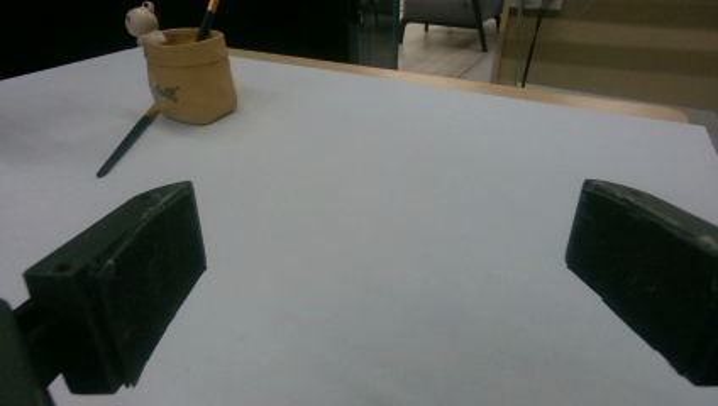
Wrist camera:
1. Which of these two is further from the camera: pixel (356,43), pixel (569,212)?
Pixel (356,43) lies farther out.
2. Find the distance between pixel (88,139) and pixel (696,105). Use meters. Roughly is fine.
I get 1.69 m.
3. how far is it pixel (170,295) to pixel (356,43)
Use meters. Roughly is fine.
Straight line: 1.75 m.
